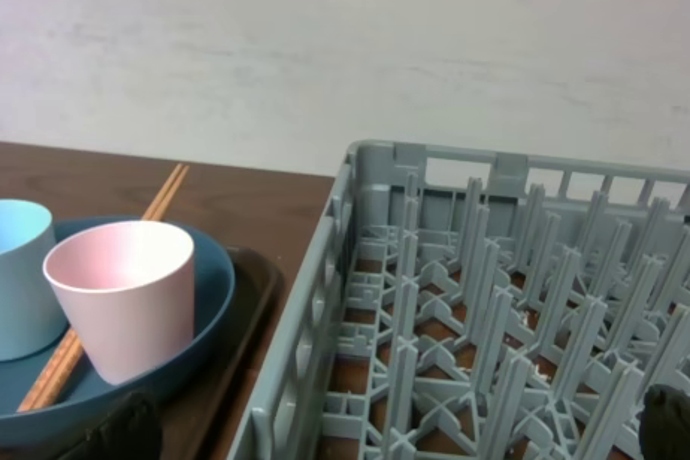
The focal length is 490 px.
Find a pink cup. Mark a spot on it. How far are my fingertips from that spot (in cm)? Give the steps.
Where the fingertips would meet: pixel (388, 431), depth ≈ 9.5 cm
Pink cup: pixel (120, 269), depth ≈ 30.6 cm
Forward = object depth − fingertip depth = 30.6 − 9.5 = 21.1 cm
Right of the fingertips ≈ -17.1 cm
Down from the fingertips ≈ -2.4 cm
Total distance = √(forward² + right² + down²) = √(21.1² + (-17.1)² + (-2.4)²) = 27.3 cm
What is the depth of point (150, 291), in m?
0.256
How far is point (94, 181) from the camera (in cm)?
55.4
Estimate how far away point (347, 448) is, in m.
0.275
